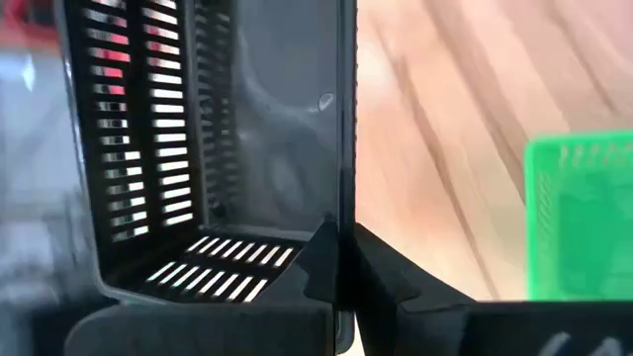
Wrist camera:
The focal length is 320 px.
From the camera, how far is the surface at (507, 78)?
~0.243 m.
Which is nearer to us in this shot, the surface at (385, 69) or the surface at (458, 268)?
The surface at (458, 268).
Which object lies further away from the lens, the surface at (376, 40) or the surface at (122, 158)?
The surface at (376, 40).
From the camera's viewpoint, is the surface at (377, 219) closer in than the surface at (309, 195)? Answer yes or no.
No.
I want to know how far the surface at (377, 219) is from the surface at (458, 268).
~0.079 m.
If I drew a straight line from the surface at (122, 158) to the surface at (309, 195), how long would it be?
~0.080 m.
